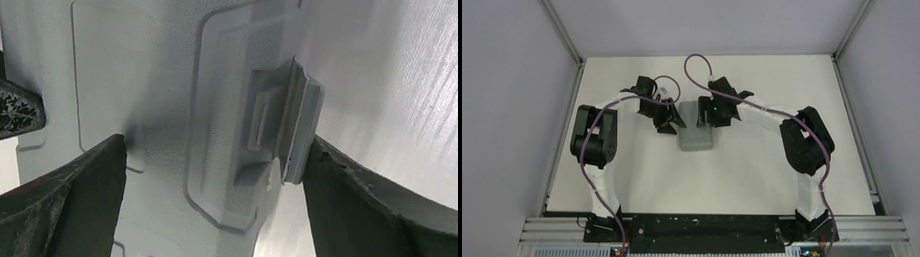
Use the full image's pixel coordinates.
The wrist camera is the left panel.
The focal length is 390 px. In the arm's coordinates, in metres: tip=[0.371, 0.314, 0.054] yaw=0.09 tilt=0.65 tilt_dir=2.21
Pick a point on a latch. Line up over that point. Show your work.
Latch: pixel (305, 127)
Going straight down, the gripper lands at: (215, 141)
Error right in the image ≈ 0.035 m
Error up in the image ≈ 0.015 m
Image right, in the arm's axes = (cos(yaw), sin(yaw)) = (cos(0.09), sin(0.09)) = (0.996, 0.090)
Image up, in the arm's axes = (-sin(yaw), cos(yaw)) = (-0.090, 0.996)
Move = error right × image right + error up × image up = 0.035 × (0.996, 0.090) + 0.015 × (-0.090, 0.996) = (0.034, 0.018) m
Goal = tip + move = (0.371, 0.314) + (0.034, 0.018) = (0.405, 0.332) m
Distance to move = √(0.034² + 0.018²) = 0.038 m
Lined up already (within 0.02 m)? 0.038 ≥ 0.02, so no
